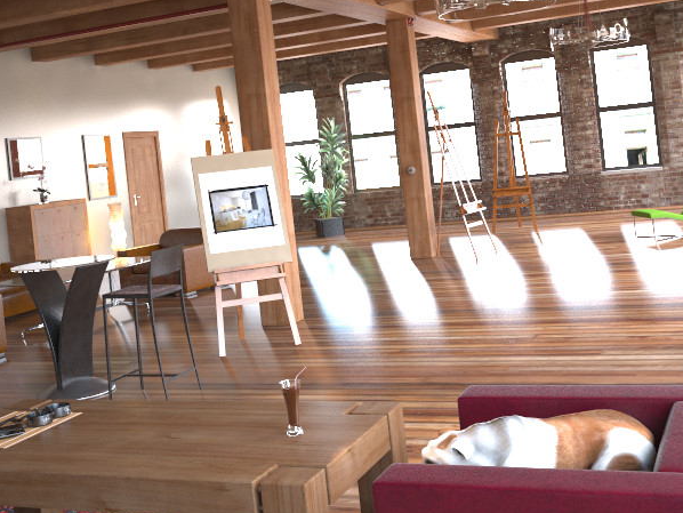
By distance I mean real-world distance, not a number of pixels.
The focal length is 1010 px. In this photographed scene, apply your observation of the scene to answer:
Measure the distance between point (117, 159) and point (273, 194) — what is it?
740 centimetres

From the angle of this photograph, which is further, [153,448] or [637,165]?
[637,165]

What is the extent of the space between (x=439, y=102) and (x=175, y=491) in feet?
50.2

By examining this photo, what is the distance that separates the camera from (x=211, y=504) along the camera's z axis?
3121mm

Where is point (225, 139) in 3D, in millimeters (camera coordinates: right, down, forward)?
(-955, -958, 8257)

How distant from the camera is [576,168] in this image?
55.9ft

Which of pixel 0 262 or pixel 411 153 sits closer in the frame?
pixel 0 262

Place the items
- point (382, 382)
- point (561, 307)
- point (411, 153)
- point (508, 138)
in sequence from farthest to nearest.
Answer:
1. point (508, 138)
2. point (411, 153)
3. point (561, 307)
4. point (382, 382)

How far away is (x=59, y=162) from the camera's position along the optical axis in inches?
541

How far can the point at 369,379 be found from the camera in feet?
21.9

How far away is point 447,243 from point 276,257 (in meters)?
6.80

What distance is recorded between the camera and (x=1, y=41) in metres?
11.6

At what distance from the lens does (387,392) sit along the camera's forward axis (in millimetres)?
6308

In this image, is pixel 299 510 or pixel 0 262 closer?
pixel 299 510

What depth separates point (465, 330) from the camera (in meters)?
8.03

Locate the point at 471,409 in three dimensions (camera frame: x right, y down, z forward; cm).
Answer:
(45, 52, 362)

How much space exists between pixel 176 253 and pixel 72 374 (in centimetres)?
119

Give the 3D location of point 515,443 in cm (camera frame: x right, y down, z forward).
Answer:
(51, 55, 312)

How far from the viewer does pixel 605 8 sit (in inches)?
578

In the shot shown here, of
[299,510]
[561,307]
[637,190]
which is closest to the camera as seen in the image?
[299,510]

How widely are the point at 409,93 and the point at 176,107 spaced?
5.28 metres

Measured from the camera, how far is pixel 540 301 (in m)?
9.06

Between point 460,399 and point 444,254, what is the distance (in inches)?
386
